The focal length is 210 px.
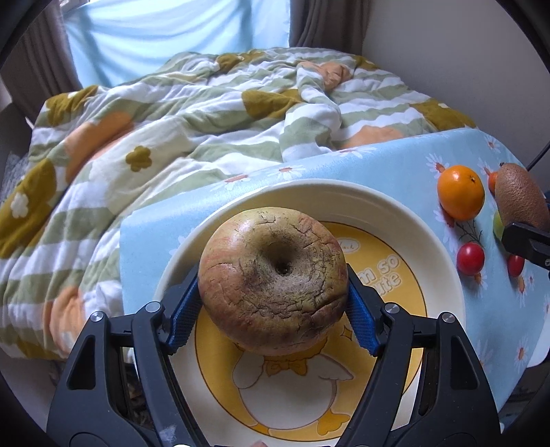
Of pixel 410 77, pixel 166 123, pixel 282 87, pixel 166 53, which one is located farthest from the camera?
pixel 166 53

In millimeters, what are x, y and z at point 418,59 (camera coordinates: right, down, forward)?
(721, -752, 658)

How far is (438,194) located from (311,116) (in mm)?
308

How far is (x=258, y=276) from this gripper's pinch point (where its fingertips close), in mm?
58

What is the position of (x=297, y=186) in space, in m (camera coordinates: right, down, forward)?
(0.016, -0.016, 0.138)

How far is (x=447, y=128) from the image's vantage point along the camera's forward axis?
43.9 cm

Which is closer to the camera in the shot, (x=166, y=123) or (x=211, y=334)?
(x=211, y=334)

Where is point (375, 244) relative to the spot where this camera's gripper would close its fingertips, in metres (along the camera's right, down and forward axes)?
(0.076, -0.009, 0.014)

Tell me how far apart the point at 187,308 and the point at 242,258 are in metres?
0.034

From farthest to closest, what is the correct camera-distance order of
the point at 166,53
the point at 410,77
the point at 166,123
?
the point at 166,53, the point at 410,77, the point at 166,123

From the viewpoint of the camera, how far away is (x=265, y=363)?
0.344 feet

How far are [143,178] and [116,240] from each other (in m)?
0.158

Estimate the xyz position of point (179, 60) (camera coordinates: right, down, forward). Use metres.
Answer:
(-0.444, -0.711, 0.742)

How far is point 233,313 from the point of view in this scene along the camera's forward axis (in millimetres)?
67

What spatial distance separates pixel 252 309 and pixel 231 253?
2.2 cm

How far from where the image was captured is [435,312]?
0.106 meters

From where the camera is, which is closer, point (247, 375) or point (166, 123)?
point (247, 375)

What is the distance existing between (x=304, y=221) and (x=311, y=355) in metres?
0.087

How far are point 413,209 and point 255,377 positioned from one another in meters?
0.191

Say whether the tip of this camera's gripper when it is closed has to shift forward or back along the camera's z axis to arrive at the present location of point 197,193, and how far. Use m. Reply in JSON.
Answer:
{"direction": "forward", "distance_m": 0.059}

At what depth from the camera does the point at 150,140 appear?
42.9cm

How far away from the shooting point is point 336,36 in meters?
0.959

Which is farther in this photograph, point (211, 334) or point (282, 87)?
point (282, 87)

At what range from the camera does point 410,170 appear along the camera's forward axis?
7.78 inches

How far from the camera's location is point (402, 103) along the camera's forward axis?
1.885ft

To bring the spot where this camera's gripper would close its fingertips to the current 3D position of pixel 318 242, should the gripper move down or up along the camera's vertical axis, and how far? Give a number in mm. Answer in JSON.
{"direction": "up", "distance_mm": 21}

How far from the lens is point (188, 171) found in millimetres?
417
